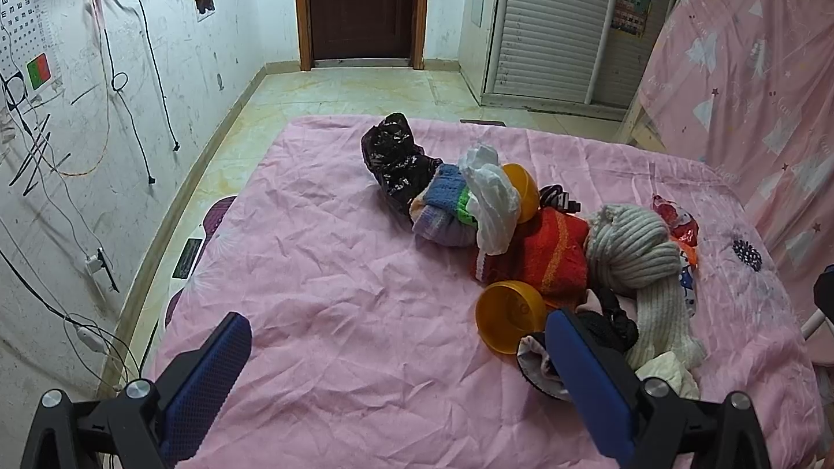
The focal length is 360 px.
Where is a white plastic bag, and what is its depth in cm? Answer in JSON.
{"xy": [494, 203], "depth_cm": 18.9}
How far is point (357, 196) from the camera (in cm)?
28.0
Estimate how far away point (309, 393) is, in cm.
16.6
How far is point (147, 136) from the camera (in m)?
1.026
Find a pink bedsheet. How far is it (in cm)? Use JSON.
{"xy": [372, 438], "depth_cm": 15.1}
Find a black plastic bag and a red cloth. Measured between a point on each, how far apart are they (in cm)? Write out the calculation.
Black plastic bag: at (401, 167), depth ≈ 26.1 cm
Red cloth: at (545, 255), depth ≈ 19.7 cm
Difference across the image ≈ 10.4 cm
Depth difference = 26.1 − 19.7 = 6.4 cm
Straight-line distance = √(difference across the image² + depth difference²) = √(10.4² + 6.4²) = 12.2 cm
